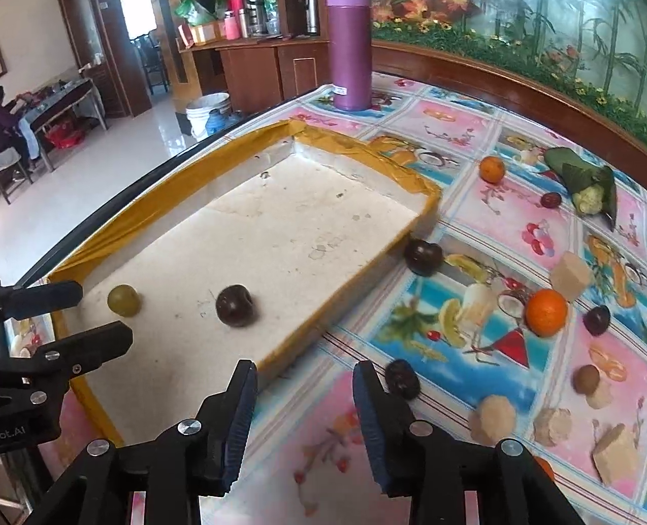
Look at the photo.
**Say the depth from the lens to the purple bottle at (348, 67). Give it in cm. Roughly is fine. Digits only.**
40

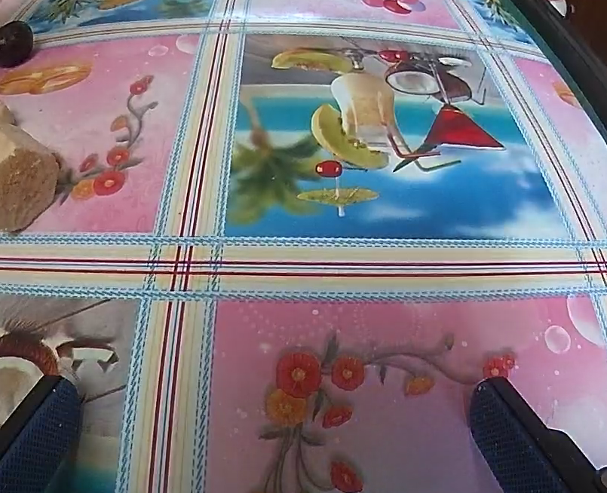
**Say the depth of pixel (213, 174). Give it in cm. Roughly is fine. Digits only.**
16

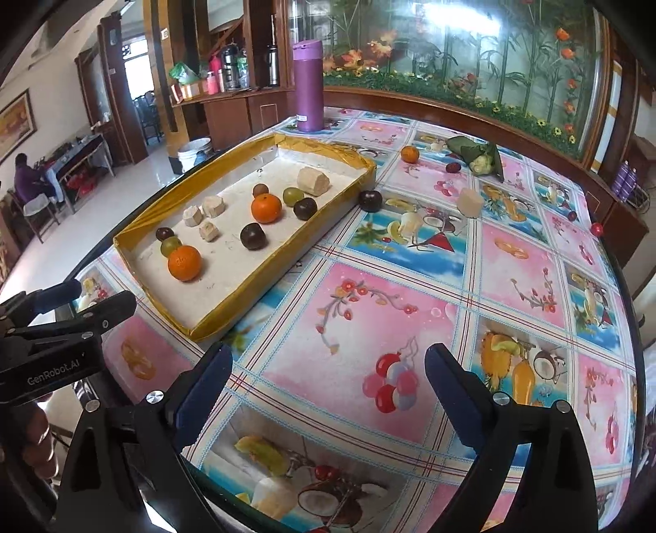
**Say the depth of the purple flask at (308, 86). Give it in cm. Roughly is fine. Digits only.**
42

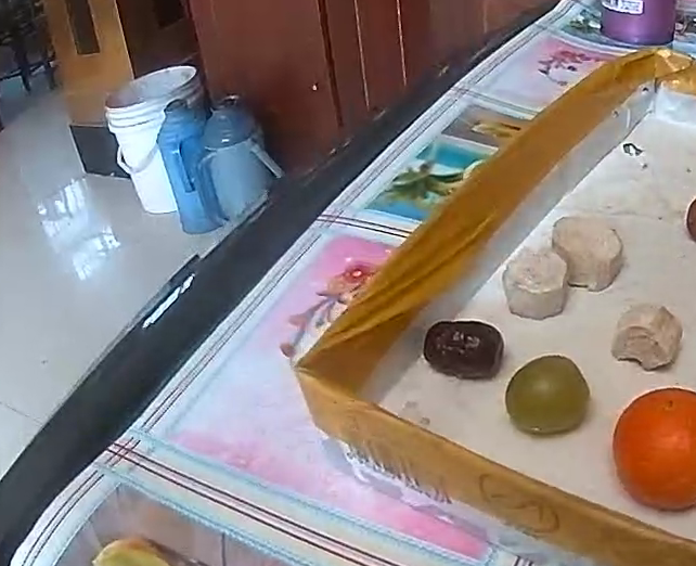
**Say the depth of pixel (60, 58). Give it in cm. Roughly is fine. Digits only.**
213

